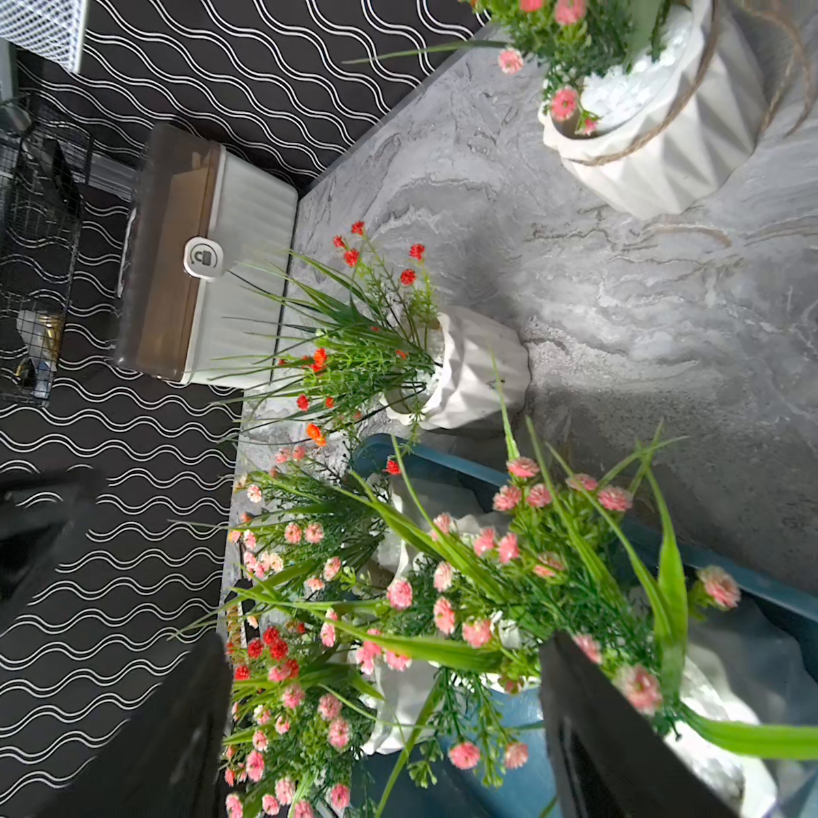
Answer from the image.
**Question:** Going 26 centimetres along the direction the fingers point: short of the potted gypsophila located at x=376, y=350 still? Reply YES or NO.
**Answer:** NO

